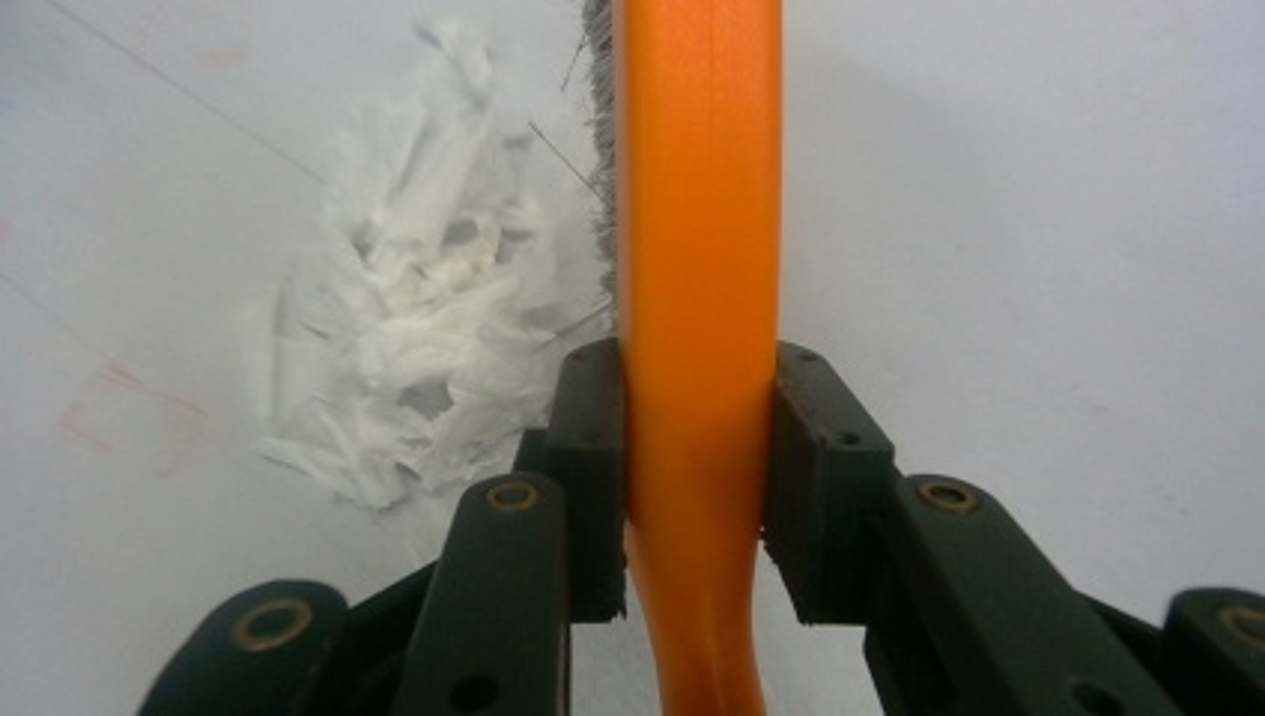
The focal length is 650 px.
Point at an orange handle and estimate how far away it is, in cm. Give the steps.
Pixel: (696, 46)
Edge pixels: (625, 358), (774, 358)
Span in pixels = 774 - 625 = 149 px
Actual span ~ 2.1 cm
Depth = focal length * actual span / span in pixels = 650 * 2.1 / 149 = 9.2 cm
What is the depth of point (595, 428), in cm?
8.0
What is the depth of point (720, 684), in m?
0.100
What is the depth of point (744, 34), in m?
0.084
